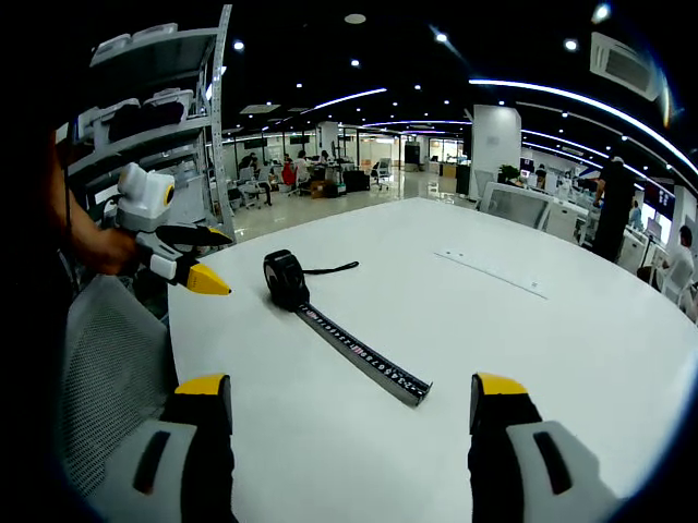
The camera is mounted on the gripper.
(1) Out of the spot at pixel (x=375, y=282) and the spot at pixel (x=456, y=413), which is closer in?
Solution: the spot at pixel (x=456, y=413)
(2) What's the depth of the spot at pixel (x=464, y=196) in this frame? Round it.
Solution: 185 inches
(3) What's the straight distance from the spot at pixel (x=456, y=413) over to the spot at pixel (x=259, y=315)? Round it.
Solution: 12 inches
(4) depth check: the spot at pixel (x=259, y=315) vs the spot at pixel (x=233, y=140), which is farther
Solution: the spot at pixel (x=233, y=140)
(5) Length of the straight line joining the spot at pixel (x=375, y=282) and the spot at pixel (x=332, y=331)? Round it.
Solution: 6 inches
